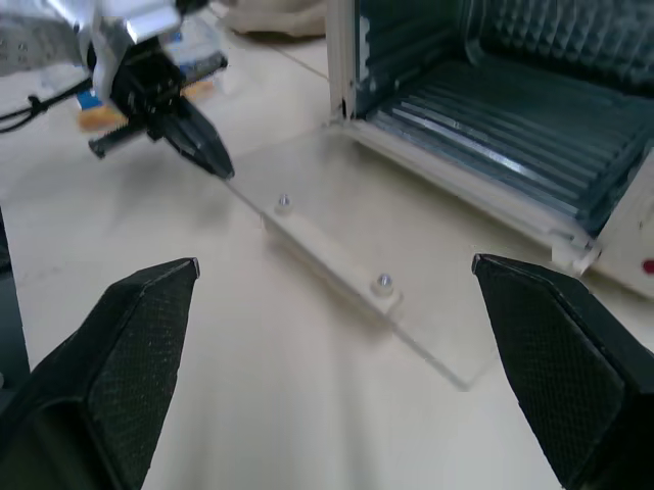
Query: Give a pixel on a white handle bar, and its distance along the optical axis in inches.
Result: (329, 254), 10.7 inches
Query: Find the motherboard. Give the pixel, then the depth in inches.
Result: No motherboard in view.
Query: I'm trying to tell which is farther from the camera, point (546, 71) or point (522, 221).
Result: Point (546, 71).
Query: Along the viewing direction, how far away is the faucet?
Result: Not visible.
